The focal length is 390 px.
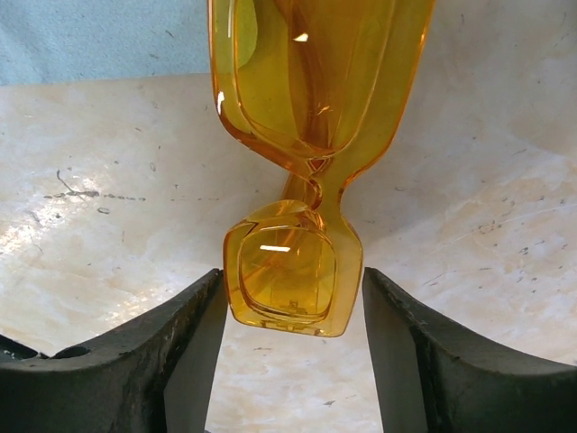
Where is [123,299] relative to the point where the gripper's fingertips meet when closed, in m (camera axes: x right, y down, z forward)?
(-0.074, 0.014, 0.021)

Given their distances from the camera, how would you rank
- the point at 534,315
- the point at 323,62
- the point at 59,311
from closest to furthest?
the point at 323,62
the point at 59,311
the point at 534,315

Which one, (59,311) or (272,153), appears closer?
(272,153)

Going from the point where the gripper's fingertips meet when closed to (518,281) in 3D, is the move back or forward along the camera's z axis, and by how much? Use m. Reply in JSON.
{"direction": "forward", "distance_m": 0.030}

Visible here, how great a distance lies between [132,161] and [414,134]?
3.56 inches

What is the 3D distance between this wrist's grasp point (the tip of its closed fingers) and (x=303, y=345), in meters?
0.071

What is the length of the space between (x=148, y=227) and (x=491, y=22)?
12.7 cm

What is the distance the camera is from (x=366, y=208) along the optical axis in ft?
0.473

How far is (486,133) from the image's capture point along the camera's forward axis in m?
0.126

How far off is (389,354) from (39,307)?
0.150m

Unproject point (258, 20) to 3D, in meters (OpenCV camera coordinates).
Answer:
(-0.007, -0.048, 0.096)

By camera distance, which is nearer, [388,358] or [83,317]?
[388,358]

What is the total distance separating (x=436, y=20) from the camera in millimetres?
102

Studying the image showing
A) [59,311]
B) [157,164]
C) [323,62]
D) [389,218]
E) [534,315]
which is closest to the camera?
[323,62]

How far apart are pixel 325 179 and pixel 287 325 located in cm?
5.8

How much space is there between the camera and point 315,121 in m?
0.109

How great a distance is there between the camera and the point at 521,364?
0.193 feet

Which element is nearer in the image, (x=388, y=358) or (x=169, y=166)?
(x=388, y=358)

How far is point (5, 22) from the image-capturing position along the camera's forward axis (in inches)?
3.85

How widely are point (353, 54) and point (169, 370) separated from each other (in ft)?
0.283

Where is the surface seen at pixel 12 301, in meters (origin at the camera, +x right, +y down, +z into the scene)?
(-0.116, 0.036, 0.167)

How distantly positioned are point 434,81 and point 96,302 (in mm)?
158

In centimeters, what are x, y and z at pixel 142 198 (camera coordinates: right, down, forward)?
(-5.0, -0.6, 13.6)

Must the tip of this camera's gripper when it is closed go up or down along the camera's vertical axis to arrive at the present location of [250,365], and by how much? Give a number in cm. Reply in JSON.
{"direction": "down", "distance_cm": 6.0}

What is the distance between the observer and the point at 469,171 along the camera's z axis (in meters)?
0.136

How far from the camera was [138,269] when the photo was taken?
158 millimetres

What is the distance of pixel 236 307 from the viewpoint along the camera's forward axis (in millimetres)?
138
